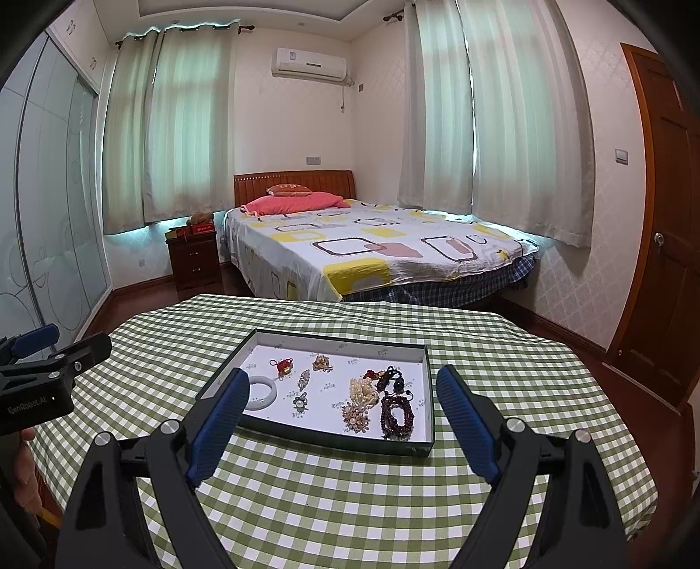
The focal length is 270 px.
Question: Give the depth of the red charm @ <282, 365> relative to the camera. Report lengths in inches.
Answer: 17.8in from the camera.

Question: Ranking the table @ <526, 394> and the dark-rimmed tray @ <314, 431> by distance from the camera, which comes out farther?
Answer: I'd go with the table.

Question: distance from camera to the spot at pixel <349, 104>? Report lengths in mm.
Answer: Looks like 2573mm.

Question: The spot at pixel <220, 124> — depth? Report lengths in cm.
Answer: Looks like 193.0cm.

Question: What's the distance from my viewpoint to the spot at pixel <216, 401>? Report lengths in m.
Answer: 0.085m from the camera.

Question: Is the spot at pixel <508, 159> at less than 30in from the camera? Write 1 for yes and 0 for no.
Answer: 0

